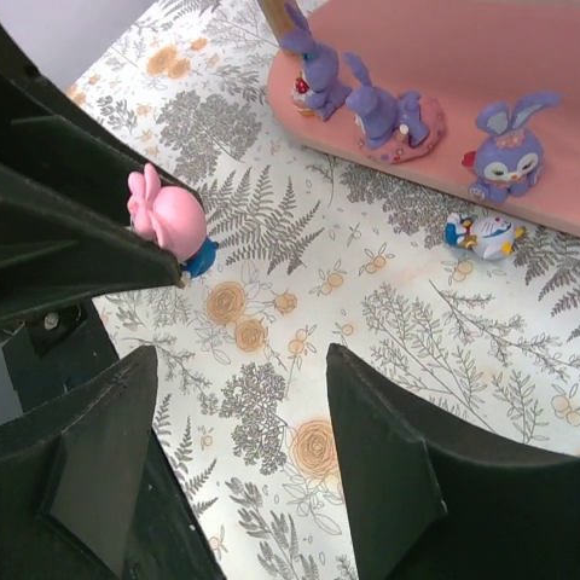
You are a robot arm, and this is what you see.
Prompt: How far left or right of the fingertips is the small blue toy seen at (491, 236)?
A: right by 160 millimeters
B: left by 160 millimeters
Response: A

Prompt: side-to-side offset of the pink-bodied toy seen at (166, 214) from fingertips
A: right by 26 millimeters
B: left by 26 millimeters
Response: B

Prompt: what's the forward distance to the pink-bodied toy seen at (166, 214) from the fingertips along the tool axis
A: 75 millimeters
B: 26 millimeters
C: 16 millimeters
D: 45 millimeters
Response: D

